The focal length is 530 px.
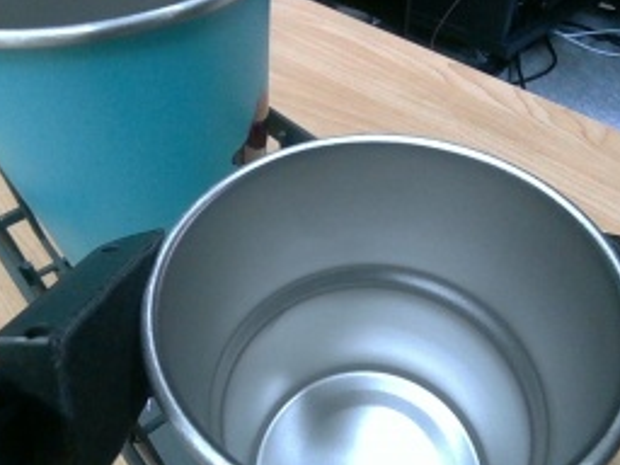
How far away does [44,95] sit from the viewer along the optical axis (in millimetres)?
97

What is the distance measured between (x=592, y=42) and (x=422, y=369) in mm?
1945

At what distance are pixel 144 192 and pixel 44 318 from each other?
0.06 metres

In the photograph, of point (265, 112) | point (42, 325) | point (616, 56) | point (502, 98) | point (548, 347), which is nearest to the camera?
point (42, 325)

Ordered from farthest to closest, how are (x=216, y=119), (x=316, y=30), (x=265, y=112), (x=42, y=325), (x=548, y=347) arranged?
(x=316, y=30) → (x=265, y=112) → (x=216, y=119) → (x=548, y=347) → (x=42, y=325)

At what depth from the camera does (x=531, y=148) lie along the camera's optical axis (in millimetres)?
322

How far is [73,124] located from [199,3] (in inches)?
1.32

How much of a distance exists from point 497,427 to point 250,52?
0.10 metres

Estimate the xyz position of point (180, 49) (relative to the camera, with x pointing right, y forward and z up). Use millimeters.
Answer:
(-24, 99, 34)

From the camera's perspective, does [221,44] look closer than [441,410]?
Yes

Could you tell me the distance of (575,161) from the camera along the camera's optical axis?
31.4 centimetres

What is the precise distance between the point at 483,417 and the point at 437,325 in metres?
0.02

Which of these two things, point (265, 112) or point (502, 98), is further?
point (502, 98)

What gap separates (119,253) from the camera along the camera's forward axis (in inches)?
3.30

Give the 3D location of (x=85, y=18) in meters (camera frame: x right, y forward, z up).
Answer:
(-0.065, 0.155, 0.062)

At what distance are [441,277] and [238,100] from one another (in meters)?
0.06

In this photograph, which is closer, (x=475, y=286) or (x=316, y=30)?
(x=475, y=286)

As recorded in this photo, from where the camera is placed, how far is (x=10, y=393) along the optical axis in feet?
0.20

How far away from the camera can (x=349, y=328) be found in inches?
5.11

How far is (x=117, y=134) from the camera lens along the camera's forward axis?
106 mm

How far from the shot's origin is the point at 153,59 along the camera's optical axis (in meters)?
0.10

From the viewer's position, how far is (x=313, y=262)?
0.12 metres

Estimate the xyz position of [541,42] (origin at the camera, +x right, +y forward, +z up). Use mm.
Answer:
(768, 1726, 631)
